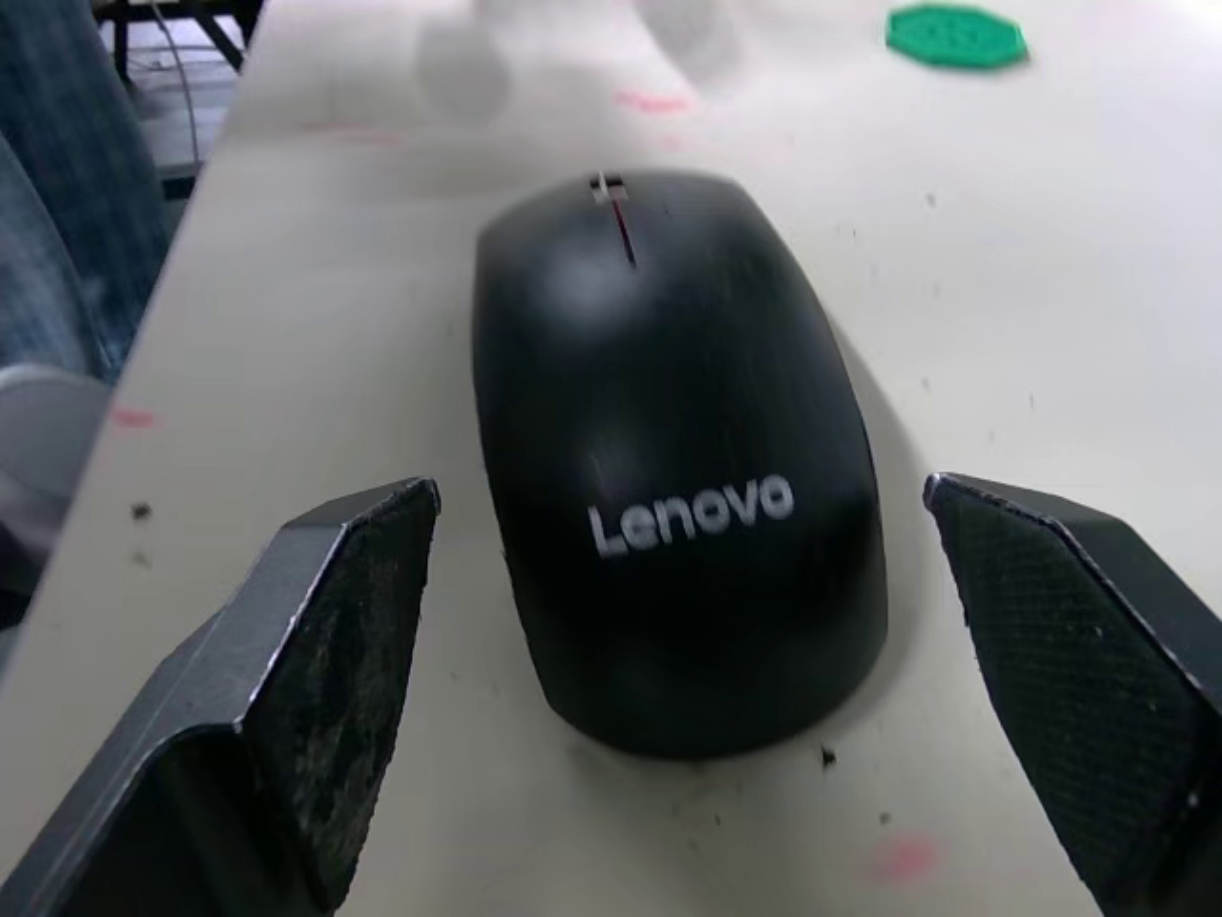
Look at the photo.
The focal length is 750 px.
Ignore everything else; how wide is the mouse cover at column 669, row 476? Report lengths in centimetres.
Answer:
roughly 6.1 cm
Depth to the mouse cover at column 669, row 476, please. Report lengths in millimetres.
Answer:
roughly 103 mm
